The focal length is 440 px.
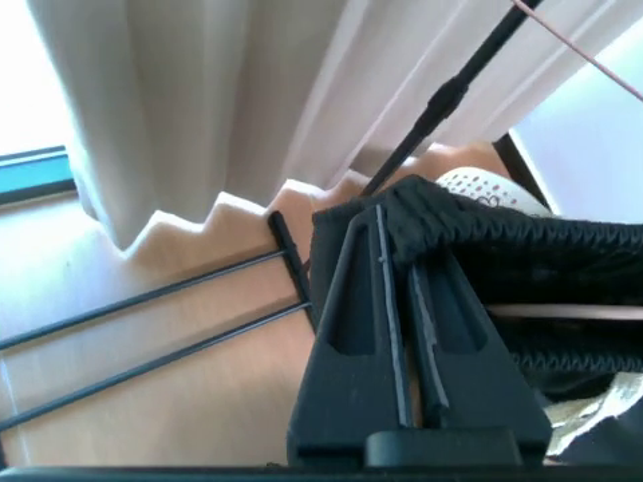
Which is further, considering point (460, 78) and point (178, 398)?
point (178, 398)

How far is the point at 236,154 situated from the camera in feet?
3.460

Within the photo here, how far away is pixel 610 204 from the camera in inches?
52.98

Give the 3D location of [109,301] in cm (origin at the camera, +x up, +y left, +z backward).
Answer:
(-14.5, 50.0, -107.6)

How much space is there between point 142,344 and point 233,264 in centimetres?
29.2

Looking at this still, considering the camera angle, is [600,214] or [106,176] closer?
[106,176]

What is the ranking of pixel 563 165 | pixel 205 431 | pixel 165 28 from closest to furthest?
1. pixel 165 28
2. pixel 205 431
3. pixel 563 165

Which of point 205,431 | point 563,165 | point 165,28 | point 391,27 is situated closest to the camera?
point 165,28

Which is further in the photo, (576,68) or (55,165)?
(576,68)

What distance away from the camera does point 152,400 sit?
1.024 meters

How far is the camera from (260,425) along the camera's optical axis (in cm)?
106.6

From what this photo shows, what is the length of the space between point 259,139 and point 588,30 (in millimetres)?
918

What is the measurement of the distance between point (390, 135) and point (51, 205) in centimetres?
88.0

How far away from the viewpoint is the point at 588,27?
1073 millimetres

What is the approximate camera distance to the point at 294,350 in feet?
3.792

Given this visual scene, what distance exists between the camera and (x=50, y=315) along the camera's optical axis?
1.030 meters

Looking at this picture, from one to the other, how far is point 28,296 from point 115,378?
0.885ft

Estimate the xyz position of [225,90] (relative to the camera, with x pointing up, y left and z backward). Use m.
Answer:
(0.270, 0.168, -0.792)

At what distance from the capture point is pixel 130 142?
79.8cm

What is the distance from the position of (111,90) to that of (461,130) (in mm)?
1149

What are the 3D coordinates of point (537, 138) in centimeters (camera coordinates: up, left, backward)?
(37.9, -79.8, -153.3)

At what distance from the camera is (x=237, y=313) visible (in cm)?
115.3

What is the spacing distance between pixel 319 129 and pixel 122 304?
2.086 ft
